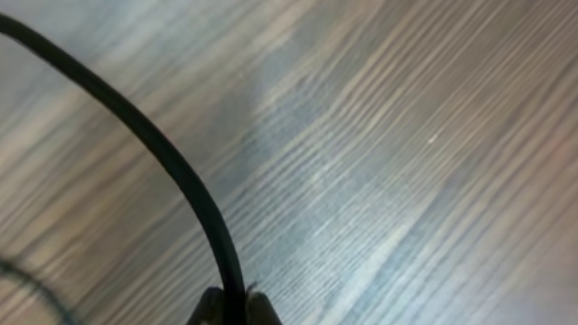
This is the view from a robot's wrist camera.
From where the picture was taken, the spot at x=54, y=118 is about 172mm away.
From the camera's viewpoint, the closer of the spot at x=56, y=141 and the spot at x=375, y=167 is the spot at x=56, y=141.
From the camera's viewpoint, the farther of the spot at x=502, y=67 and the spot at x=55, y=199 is the spot at x=502, y=67.
